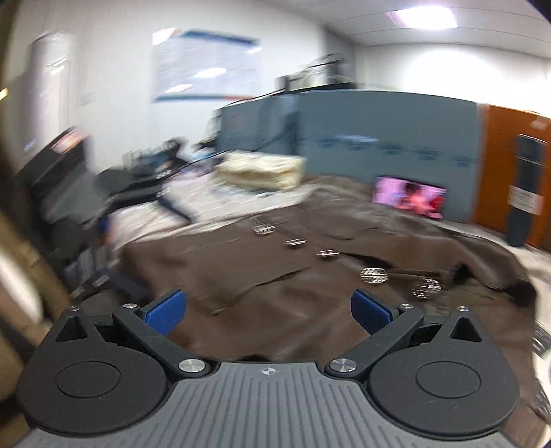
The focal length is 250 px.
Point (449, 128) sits 0.42 m from the camera.
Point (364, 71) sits 3.73 m from the camera.
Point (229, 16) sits 2.12 m from the camera.
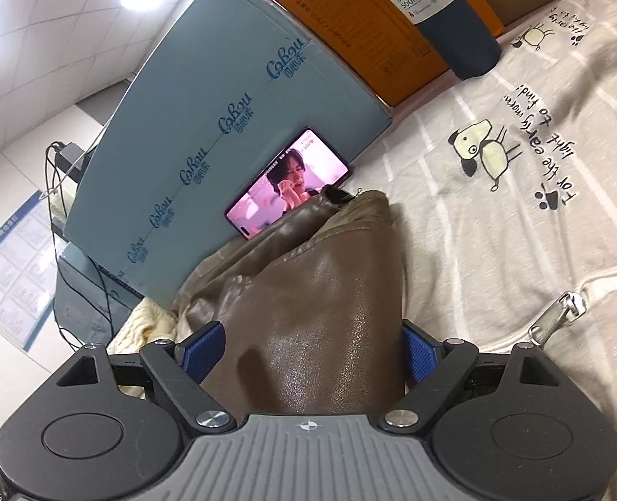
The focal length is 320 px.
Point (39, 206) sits 2.00 m from the camera.
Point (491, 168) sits 0.16 m from the camera.
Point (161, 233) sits 0.43 m from the camera.
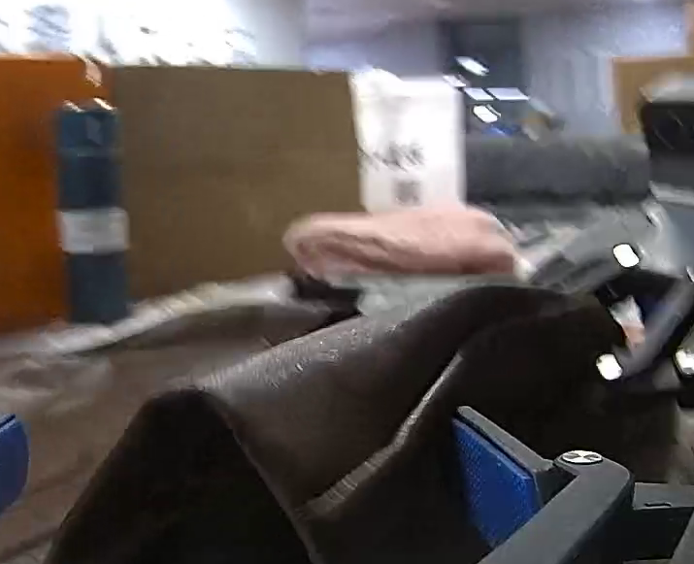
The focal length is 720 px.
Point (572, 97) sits 5.42 m from the camera.
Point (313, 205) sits 0.97 m from the camera.
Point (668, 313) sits 0.24 m from the camera.
